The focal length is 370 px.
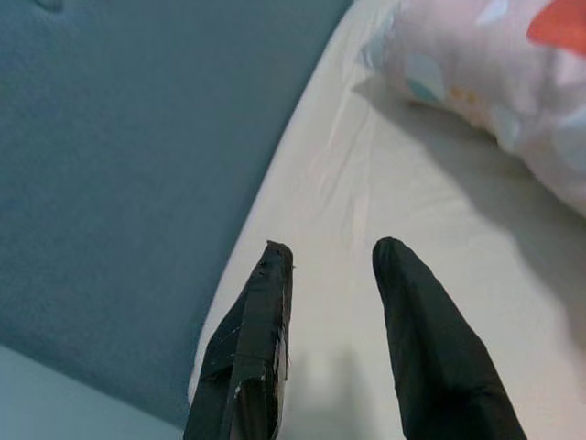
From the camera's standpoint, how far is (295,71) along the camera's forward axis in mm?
607

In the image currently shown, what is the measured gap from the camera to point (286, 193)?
0.506 meters

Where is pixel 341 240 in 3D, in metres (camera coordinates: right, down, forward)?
(0.050, 0.023, 0.403)

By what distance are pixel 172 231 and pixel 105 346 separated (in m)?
0.126

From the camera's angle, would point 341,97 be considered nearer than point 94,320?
No

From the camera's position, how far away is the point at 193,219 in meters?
0.420

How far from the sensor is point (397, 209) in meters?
0.393

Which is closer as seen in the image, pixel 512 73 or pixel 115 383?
pixel 512 73

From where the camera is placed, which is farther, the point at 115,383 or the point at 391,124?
the point at 391,124

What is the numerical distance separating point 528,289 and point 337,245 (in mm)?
181

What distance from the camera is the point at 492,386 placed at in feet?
0.200

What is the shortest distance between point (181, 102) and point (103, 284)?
210 millimetres

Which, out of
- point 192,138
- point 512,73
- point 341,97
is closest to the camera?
point 512,73

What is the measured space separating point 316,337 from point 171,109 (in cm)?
27.9

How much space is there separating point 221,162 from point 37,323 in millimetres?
252

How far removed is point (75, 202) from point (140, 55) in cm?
16.3

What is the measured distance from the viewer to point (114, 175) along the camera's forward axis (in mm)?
347

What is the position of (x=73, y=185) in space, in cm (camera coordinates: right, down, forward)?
(-19.0, -2.9, 31.9)

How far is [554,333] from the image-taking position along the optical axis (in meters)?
0.252

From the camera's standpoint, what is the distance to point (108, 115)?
13.57 inches

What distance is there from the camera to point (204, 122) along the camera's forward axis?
440mm

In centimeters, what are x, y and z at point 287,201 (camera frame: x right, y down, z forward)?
(-1.0, -2.4, 49.4)

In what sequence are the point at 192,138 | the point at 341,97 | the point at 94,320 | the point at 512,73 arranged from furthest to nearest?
the point at 341,97 → the point at 192,138 → the point at 94,320 → the point at 512,73
